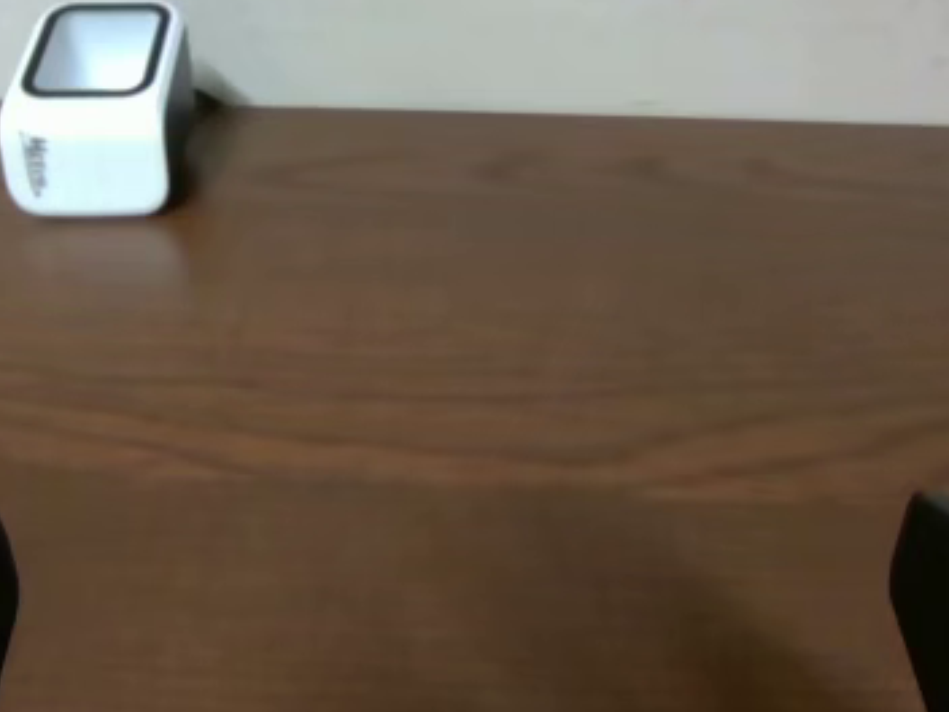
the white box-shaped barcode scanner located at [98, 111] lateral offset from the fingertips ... Left 17.8 cm
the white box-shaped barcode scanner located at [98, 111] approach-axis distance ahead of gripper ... 36.7 cm
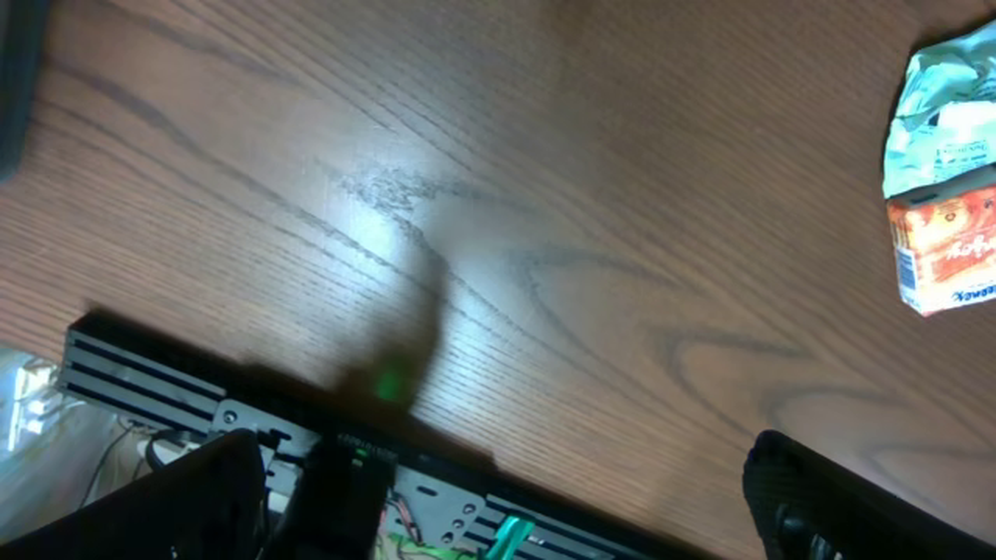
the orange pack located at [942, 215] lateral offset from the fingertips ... Right 24.1 cm
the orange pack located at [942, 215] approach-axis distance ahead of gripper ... 19.1 cm
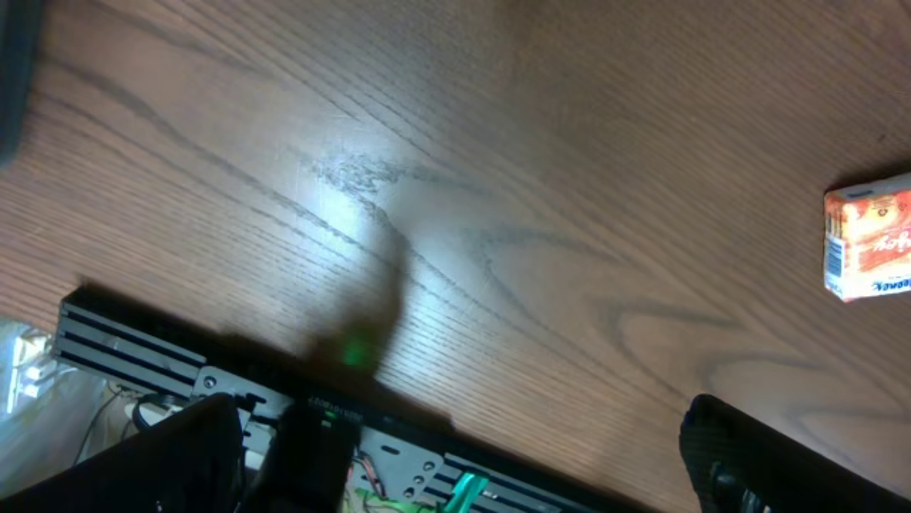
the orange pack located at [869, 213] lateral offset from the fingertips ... Right 24.9 cm
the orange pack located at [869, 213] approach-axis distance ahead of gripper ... 19.0 cm
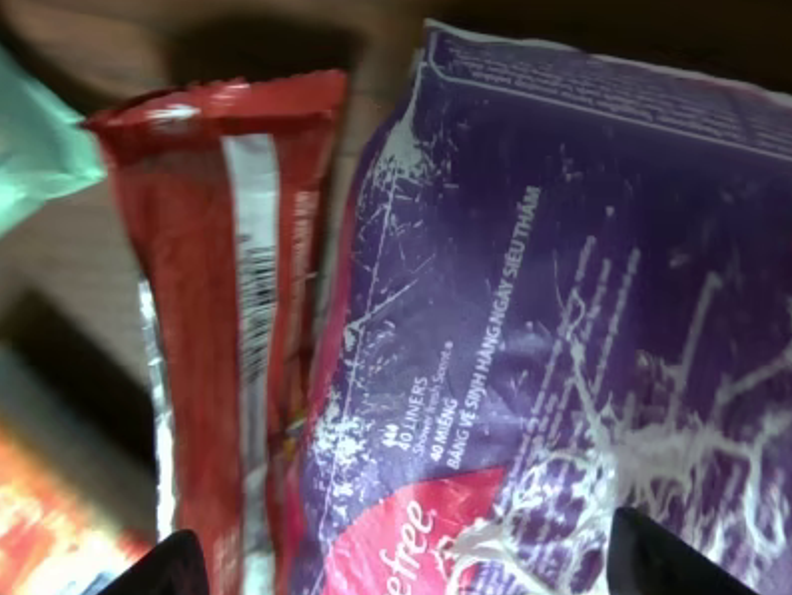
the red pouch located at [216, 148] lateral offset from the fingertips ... Left 3.4 cm
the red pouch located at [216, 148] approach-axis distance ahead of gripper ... 5.7 cm
